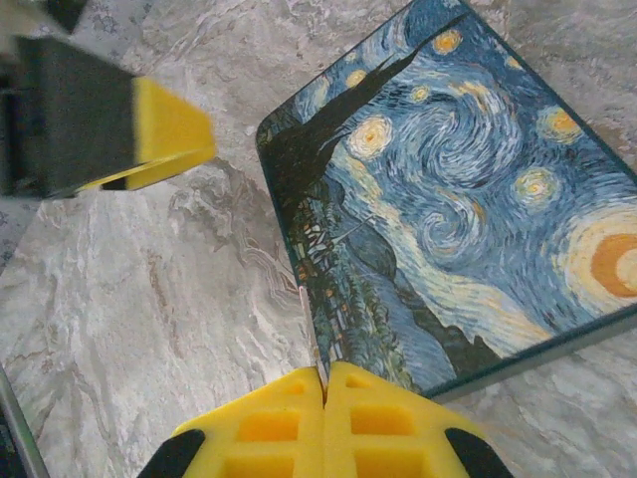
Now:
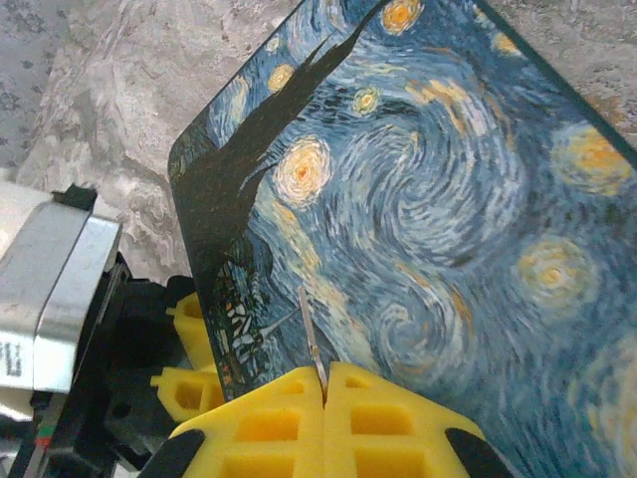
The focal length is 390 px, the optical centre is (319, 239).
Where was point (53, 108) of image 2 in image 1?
hidden
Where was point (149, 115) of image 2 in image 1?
[218, 110]
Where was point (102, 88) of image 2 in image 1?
[171, 84]
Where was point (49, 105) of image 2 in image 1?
hidden
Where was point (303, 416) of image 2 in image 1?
on the gripper
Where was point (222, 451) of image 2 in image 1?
on the gripper
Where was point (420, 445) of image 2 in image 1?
on the gripper
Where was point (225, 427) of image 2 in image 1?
on the gripper
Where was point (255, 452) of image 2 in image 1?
on the gripper
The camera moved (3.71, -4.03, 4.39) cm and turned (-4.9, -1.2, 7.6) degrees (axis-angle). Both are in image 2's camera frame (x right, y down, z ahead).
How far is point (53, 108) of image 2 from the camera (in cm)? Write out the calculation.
Same point in image 1: hidden, so can't triangulate
Depth by eye ≈ 48.8 cm
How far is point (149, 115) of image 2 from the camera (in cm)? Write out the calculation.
Same point in image 1: (218, 110)
Lens distortion: small
With the camera's turn undone = (218, 110) rotated by (4.9, 1.2, -7.6) degrees = (205, 87)
Disparity in x = 205 - 149 = 56 px
Pixels from centre = 205 - 319 = -114 px
Depth = (focal length × move right - pixels from centre × move ahead) / disparity = (390 × 3.71 - (-114) × 4.39) / 56 = (1446.9 - (-500.46)) / 56 = 1947.36 / 56 = 34.8 cm
